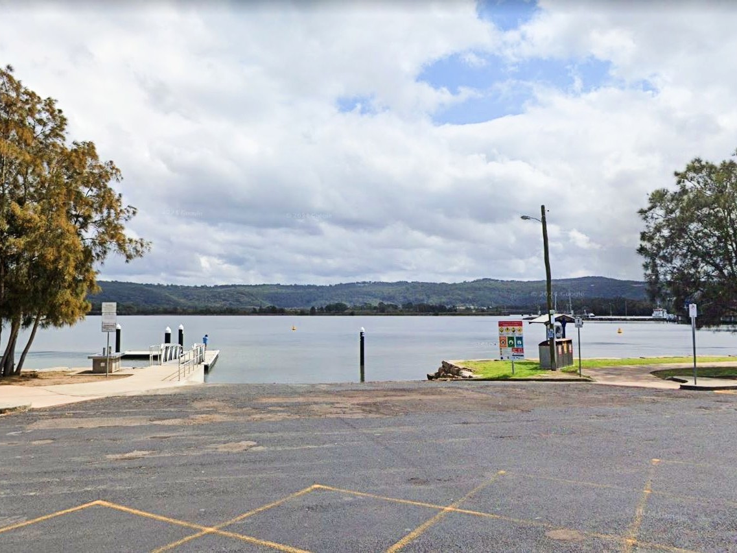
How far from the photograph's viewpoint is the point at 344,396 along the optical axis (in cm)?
1801

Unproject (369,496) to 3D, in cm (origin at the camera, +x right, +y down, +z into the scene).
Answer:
(2, 265, 745)

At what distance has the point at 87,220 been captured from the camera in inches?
968

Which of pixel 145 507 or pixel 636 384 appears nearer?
pixel 145 507

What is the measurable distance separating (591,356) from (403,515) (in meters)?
48.9

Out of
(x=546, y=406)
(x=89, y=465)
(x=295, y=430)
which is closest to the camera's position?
(x=89, y=465)

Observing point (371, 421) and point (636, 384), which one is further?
point (636, 384)

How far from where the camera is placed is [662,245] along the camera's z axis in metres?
27.6

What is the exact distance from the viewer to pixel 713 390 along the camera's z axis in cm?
1976

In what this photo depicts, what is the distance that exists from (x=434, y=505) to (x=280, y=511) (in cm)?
174

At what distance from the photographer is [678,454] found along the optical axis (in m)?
9.91

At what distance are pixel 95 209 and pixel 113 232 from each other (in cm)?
115

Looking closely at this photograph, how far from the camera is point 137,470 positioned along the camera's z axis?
878 centimetres

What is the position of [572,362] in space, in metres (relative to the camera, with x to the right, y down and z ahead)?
(9.54, 4.05, 29.21)

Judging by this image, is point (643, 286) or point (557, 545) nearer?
point (557, 545)

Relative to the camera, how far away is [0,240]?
829 inches

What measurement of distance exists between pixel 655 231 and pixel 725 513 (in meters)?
23.4

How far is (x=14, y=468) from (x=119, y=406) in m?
7.18

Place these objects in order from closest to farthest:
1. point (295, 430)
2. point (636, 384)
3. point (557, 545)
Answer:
point (557, 545) → point (295, 430) → point (636, 384)

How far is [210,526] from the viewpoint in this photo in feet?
20.8

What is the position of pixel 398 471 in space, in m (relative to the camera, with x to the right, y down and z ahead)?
(0.43, 2.75, 8.73)

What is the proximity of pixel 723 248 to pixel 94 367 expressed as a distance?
27.6 meters

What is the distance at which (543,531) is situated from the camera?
20.3 ft
